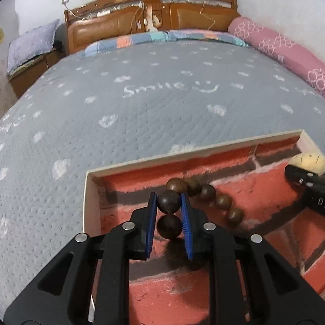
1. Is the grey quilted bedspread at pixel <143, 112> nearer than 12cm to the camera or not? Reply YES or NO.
NO.
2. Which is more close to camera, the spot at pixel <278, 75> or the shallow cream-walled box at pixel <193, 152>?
The shallow cream-walled box at pixel <193, 152>.
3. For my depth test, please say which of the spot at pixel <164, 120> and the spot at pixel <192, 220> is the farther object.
The spot at pixel <164, 120>.
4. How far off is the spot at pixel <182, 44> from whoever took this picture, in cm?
About 75.2cm.
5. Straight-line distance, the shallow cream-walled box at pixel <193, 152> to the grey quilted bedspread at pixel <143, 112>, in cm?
About 15.1cm.
